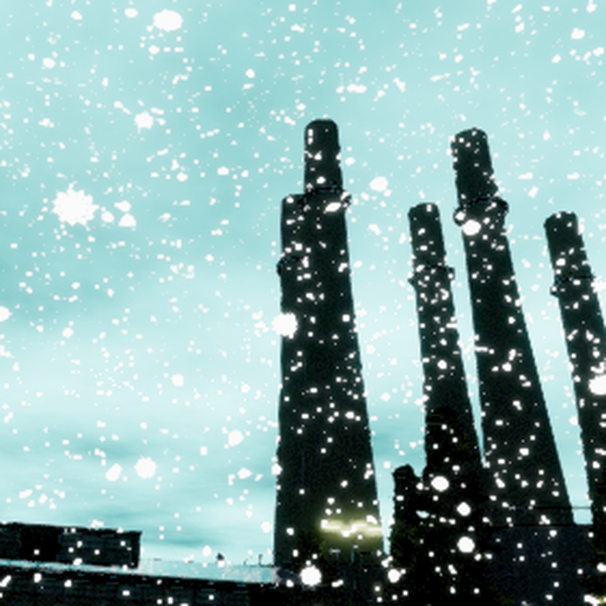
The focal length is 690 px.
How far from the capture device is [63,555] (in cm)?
3439

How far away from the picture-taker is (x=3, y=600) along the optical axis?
2999 centimetres

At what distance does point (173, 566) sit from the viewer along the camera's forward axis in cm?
3921

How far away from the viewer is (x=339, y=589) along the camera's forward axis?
48.6 m

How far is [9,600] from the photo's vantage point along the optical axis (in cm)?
3006

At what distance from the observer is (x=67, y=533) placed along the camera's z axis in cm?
3494

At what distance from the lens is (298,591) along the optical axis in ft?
110

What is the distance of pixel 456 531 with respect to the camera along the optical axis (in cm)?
4252

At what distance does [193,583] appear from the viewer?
3253cm
